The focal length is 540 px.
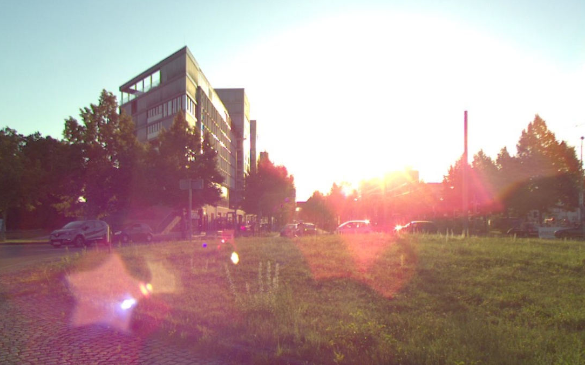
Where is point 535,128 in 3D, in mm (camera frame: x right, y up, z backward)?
(30893, 6659, -71458)

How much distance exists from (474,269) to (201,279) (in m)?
5.84

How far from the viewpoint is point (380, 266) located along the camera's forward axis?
12487 mm

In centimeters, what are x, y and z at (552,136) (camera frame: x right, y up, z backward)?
(3319, 563, -7171)

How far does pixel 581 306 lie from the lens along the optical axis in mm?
7050

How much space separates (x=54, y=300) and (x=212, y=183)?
45859 mm

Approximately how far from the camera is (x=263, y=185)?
7929cm

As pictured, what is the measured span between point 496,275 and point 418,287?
210cm

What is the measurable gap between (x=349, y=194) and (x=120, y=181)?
4151 centimetres

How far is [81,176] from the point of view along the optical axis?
45060 mm

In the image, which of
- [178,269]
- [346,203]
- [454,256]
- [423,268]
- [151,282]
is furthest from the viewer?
[346,203]

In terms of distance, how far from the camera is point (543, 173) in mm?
66866

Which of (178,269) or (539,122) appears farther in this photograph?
(539,122)

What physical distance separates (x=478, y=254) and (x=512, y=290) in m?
6.65

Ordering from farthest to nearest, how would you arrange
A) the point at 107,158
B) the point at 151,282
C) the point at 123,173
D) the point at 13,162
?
the point at 107,158 → the point at 123,173 → the point at 13,162 → the point at 151,282

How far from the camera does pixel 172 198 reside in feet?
177

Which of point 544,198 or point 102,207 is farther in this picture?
point 544,198

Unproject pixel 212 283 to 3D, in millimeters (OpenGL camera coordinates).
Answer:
(-1492, -1823, -9857)

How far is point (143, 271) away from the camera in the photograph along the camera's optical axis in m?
12.0

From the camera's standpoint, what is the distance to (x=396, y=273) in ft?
35.5

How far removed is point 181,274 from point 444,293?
5.42 metres

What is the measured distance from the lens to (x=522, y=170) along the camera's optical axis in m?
70.6
